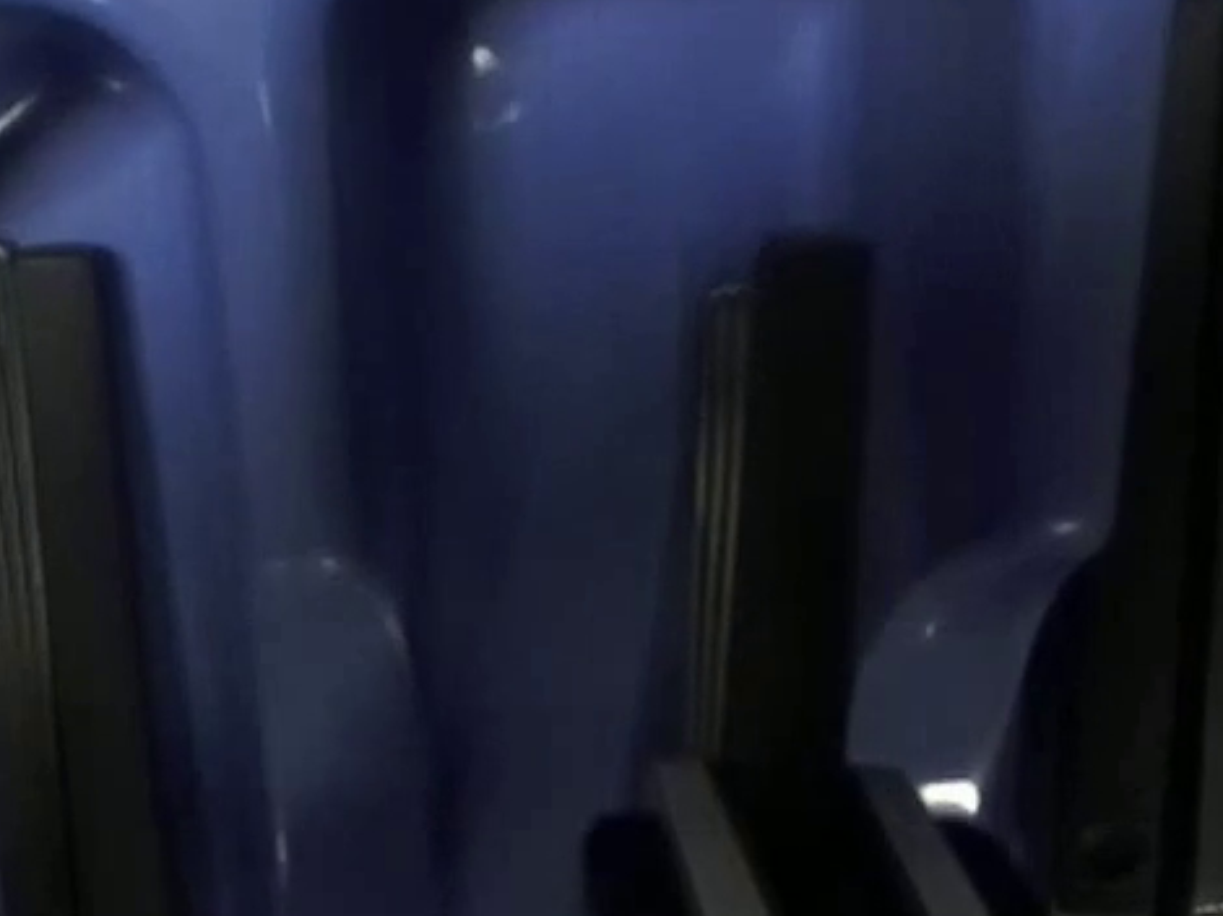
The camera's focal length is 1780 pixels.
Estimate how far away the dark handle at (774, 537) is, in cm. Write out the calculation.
Actual size ≈ 4.8 cm
Edge pixels: (764, 775), (788, 240)
Size in the image = √((788 - 764)² + (775 - 240)²) = 536 px
Depth = focal length · actual size / size in the image = 1780 · 4.8 / 536 = 15.9 cm
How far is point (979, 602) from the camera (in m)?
0.18
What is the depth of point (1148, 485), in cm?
20.6
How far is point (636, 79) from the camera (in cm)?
19.2
